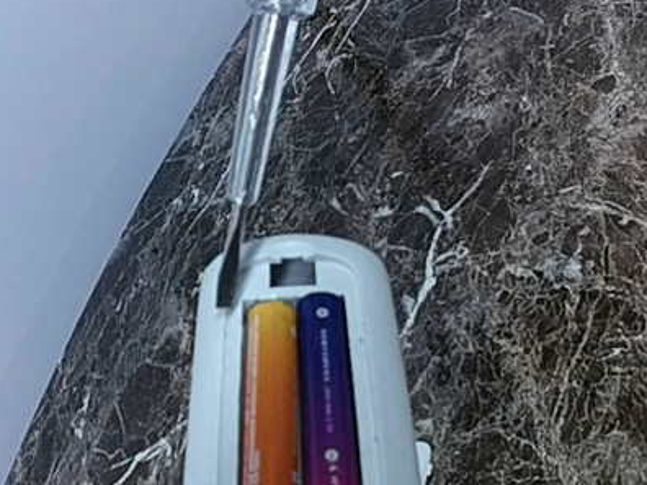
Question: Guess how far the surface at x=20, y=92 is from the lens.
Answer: 51.3 cm.

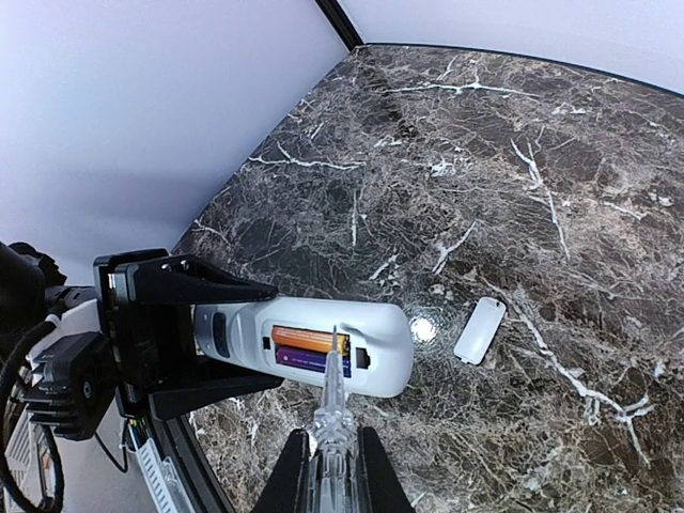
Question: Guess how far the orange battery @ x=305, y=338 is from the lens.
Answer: 17.5 cm.

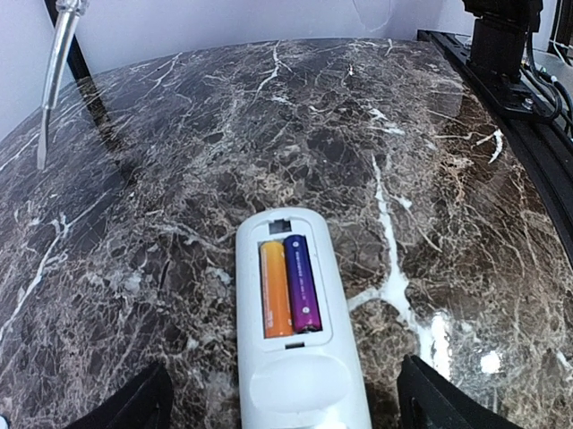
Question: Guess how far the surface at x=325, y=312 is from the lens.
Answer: 10.7 cm.

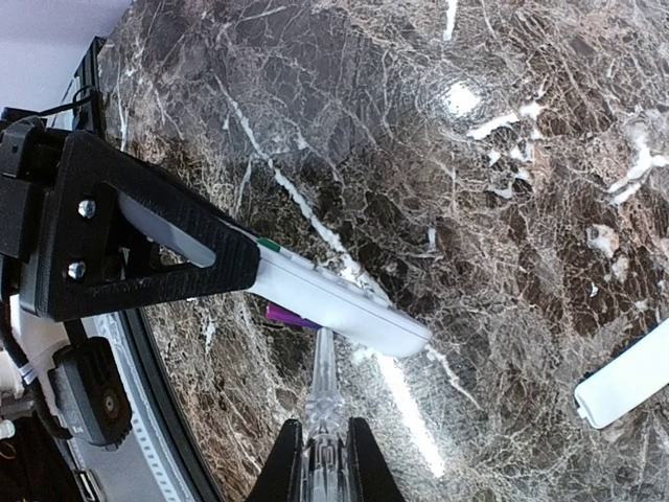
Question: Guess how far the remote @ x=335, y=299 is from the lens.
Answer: 13.1 cm.

